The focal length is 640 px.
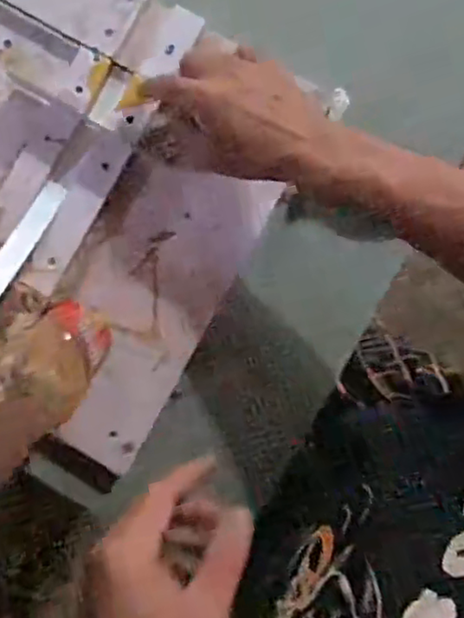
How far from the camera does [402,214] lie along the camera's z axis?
441 mm

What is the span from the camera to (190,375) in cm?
57.5

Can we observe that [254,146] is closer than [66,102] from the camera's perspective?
Yes

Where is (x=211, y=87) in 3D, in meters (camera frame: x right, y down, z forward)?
(-0.014, -0.163, 0.454)

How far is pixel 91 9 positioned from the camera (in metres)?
0.520

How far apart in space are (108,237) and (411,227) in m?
0.248

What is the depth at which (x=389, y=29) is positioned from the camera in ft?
1.893

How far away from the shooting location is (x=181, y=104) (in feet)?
1.576

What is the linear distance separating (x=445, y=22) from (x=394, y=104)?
0.279ft

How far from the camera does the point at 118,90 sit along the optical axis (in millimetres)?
529

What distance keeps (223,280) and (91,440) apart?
0.180 metres

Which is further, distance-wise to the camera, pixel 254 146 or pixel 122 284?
pixel 122 284

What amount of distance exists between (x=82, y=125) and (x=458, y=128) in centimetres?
32.7

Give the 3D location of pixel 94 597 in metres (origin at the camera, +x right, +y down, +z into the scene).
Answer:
(-0.078, 0.154, 0.381)

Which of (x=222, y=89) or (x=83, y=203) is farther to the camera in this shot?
(x=83, y=203)

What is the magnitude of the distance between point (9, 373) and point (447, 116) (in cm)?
43.5

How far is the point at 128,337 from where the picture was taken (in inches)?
22.40

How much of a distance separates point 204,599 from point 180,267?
26.1 cm

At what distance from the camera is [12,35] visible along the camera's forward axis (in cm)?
52.1

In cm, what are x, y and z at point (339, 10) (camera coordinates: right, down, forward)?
(10.5, -28.5, 59.1)

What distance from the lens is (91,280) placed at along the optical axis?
55.4 cm
